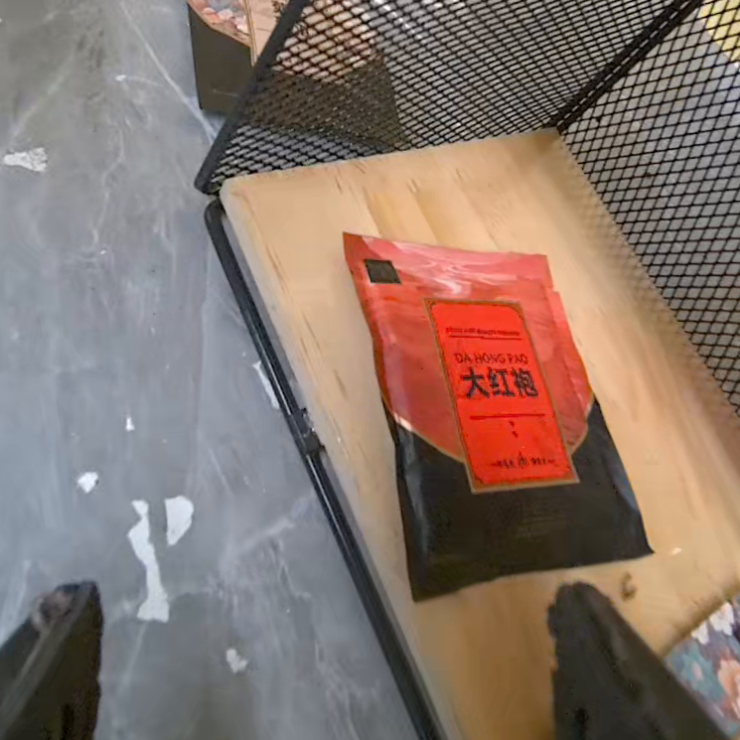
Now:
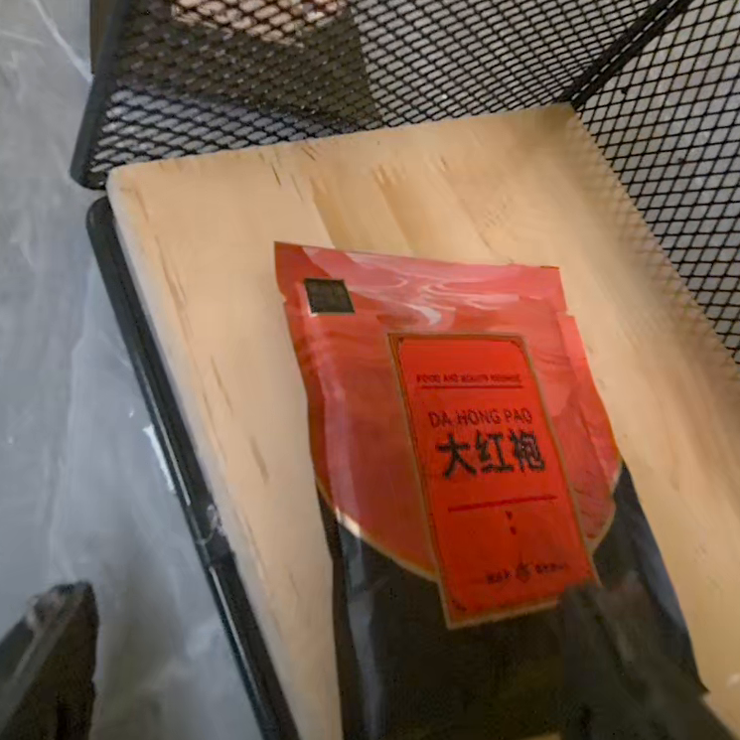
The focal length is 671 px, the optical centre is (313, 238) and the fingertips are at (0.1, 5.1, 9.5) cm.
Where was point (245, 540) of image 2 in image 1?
[333, 434]
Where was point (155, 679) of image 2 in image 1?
[273, 528]
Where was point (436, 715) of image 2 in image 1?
[466, 547]
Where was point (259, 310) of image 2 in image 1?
[335, 280]
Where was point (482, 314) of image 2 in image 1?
[490, 287]
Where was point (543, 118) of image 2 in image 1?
[535, 140]
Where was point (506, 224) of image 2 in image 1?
[506, 222]
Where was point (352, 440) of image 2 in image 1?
[403, 369]
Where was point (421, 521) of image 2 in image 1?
[452, 424]
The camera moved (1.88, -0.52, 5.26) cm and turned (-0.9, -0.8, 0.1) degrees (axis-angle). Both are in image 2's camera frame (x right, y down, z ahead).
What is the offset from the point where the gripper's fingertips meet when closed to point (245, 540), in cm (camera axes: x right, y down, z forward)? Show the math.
In image 1: (333, 434)
Lens distortion: small
With the camera's turn undone = (333, 434) rotated by (0.9, 0.8, -0.1) degrees = (343, 423)
Parallax in y = 423 - 540 = -117 px
Pixels from centre = 423 - 238 = 185 px
Depth = (focal length × move down - pixels from centre × move ahead) / parallax = (671 × (-0.52) - 185 × 5.26) / (-117) = (-348.92 - 973.1) / (-117) = -1322.02 / (-117) = 11.3 cm
Right of the camera ≈ -1.2 cm
Down from the camera ≈ 4.8 cm
Offset = (right, down, depth) - fingertips = (-1.2, 4.8, 11.3) - (0.1, 5.1, 9.5) = (-1.3, -0.3, 1.8) cm
Between the fingers? no
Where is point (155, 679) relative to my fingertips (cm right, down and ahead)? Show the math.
In image 1: (273, 528)
Lens distortion: small
With the camera's turn undone = (273, 528) rotated by (0.9, 0.8, -0.1) degrees = (283, 515)
Parallax in y = 515 - 679 = -164 px
Pixels from centre = 515 - 238 = 277 px
Depth = (focal length × move down - pixels from centre × move ahead) / parallax = (671 × (-0.52) - 277 × 5.26) / (-164) = (-348.92 - 1457.02) / (-164) = -1805.94 / (-164) = 11.0 cm
Right of the camera ≈ -2.6 cm
Down from the camera ≈ 6.8 cm
Offset = (right, down, depth) - fingertips = (-2.6, 6.8, 11.0) - (0.1, 5.1, 9.5) = (-2.7, 1.7, 1.5) cm
Between the fingers? no
